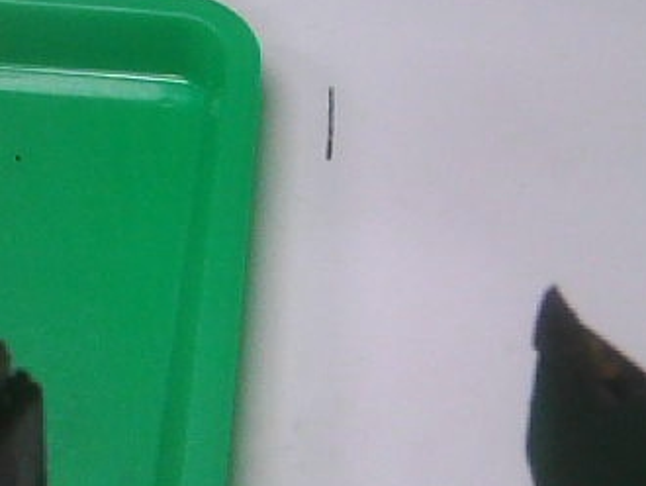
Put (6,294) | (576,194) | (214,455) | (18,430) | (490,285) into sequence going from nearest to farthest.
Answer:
(18,430) < (214,455) < (6,294) < (490,285) < (576,194)

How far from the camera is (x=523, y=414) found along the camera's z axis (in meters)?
0.343

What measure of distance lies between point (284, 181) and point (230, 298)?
0.076 meters

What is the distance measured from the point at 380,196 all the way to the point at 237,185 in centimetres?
6.5

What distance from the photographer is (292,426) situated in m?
0.332

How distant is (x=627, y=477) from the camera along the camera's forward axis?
0.092 meters

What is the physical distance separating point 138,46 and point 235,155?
7.6 centimetres

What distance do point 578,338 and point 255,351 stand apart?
24.2cm

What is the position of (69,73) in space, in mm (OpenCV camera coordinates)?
(-107, -71, 396)

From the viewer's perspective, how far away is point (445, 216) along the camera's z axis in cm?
38.0

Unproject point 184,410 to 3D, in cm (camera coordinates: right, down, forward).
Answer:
(-4.3, 5.1, 30.4)

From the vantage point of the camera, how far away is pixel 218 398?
0.304 meters

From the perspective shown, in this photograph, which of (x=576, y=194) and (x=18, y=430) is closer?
(x=18, y=430)

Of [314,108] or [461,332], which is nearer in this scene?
[461,332]

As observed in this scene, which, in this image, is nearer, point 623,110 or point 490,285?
point 490,285

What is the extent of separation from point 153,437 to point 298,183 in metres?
0.115

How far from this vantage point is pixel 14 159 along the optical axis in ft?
1.224

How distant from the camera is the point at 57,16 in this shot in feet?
1.246

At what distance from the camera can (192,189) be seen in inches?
14.73

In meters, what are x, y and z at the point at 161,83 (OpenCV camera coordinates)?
(-0.068, -0.067, 0.398)

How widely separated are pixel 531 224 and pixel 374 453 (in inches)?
4.43

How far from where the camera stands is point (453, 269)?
0.369 m

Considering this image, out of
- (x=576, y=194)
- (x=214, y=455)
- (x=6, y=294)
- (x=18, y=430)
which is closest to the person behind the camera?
(x=18, y=430)
